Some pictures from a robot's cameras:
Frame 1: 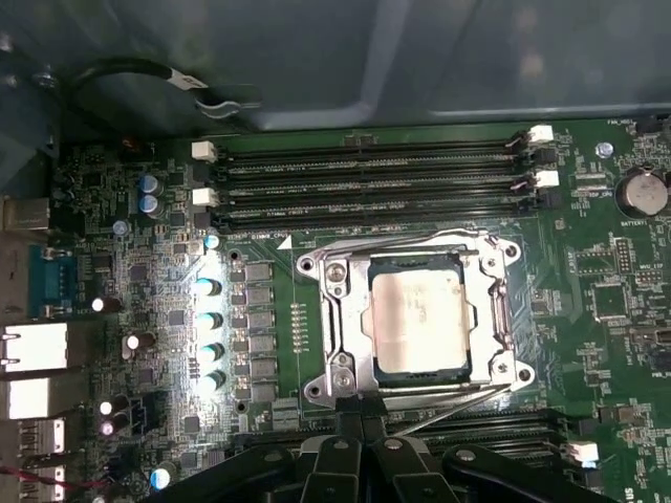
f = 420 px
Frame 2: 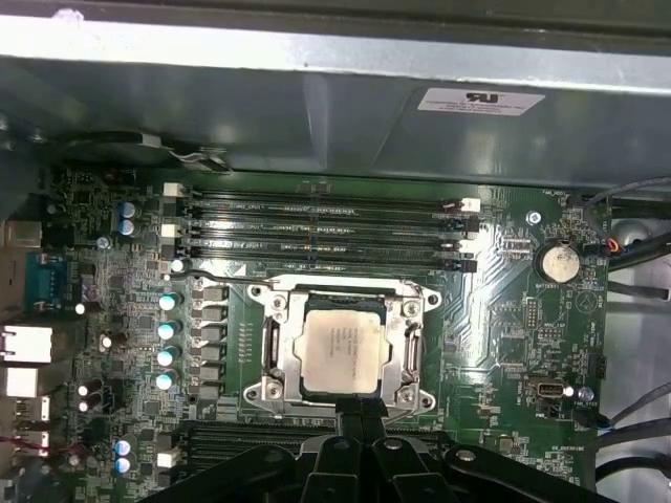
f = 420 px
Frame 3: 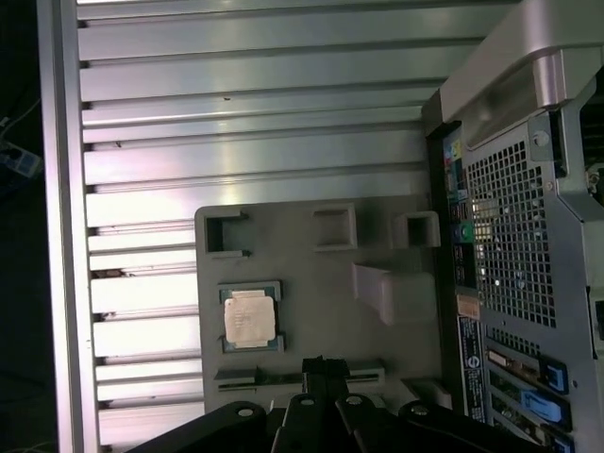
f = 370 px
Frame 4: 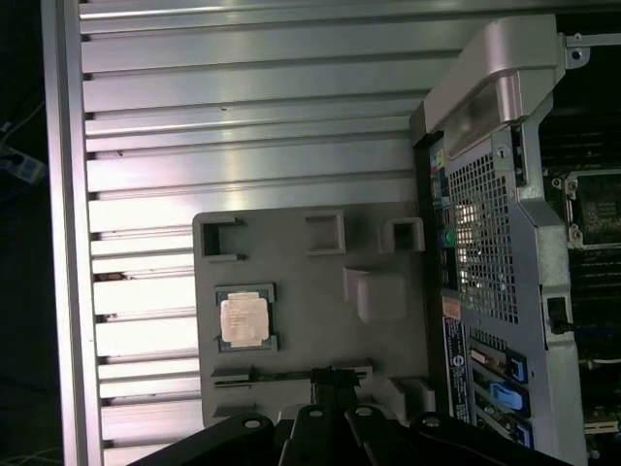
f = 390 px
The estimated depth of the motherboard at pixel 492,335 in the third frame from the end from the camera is 23 cm.
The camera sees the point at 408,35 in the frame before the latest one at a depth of 36 cm.
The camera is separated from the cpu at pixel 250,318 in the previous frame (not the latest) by 32 cm.
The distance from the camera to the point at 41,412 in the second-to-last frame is 115 cm.
